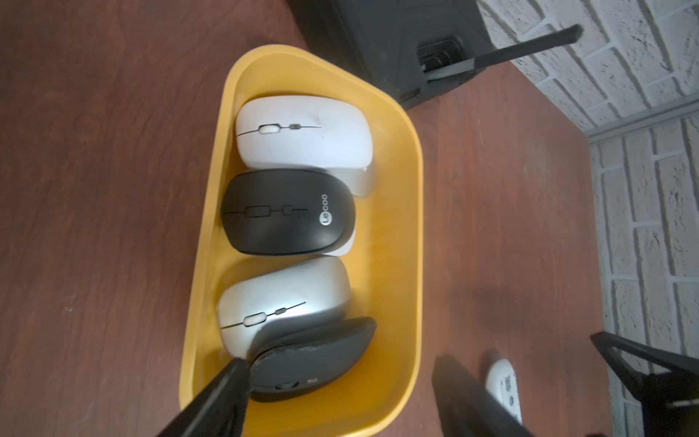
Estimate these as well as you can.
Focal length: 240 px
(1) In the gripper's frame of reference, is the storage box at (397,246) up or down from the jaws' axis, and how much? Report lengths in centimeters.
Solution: down by 3.1
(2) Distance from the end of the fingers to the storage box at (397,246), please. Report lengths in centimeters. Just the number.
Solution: 14.3
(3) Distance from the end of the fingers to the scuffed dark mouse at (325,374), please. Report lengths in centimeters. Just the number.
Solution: 10.1
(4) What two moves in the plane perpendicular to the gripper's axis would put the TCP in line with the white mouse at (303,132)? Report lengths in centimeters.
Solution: left by 3.1 and up by 6.3
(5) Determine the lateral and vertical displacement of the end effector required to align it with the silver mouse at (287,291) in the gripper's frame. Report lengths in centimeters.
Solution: left by 4.4 and down by 3.9
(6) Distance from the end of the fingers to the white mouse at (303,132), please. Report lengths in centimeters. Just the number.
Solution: 14.6
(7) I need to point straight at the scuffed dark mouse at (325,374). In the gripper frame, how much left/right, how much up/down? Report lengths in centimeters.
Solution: left by 1.4 and down by 8.6
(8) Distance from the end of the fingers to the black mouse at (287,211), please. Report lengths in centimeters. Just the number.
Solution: 9.8
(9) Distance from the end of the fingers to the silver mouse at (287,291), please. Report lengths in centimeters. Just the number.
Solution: 10.2
